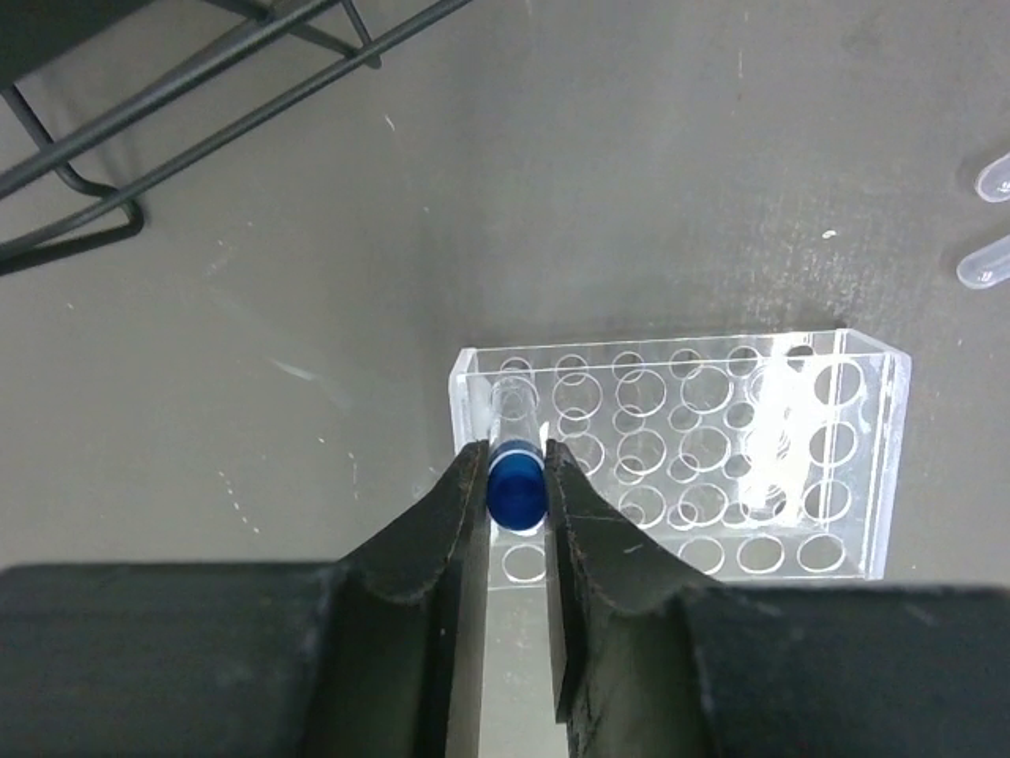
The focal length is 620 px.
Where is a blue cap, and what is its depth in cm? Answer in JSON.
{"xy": [516, 490], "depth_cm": 12.5}
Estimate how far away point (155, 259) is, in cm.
20.9
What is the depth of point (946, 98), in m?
0.184
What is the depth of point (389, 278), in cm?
20.8
